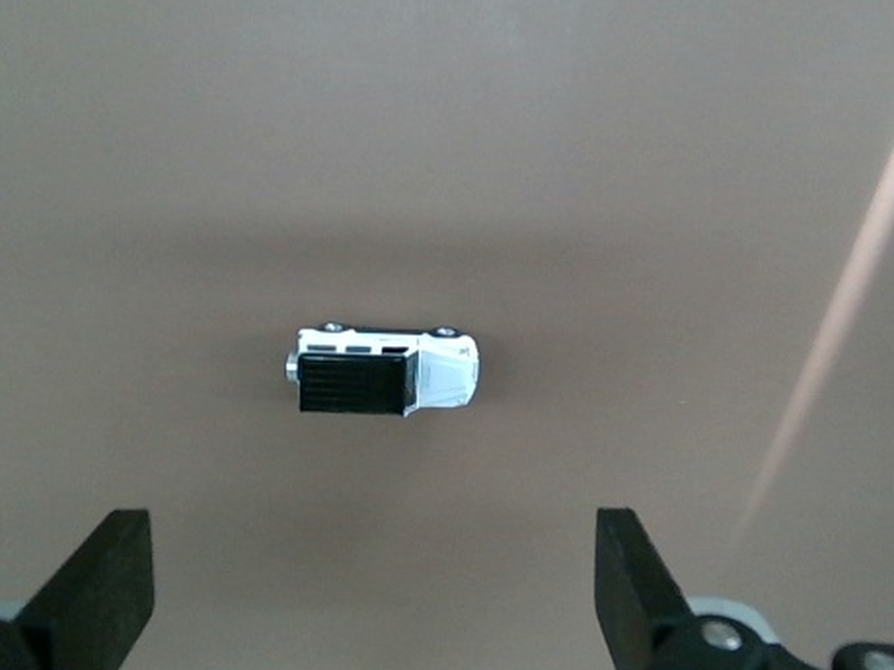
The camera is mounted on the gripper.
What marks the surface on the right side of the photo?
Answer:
A pale, slanted streak of light runs across the surface there.
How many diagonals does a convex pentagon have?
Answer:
Five diagonals
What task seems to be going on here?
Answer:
A gripper seems to be getting ready to pick up a small toy vehicle.
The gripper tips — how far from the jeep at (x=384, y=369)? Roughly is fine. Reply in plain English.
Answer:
My estimate: 34 cm.
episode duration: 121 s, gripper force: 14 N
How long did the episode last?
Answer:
The episode lasted 121 seconds.
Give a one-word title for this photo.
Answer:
Car
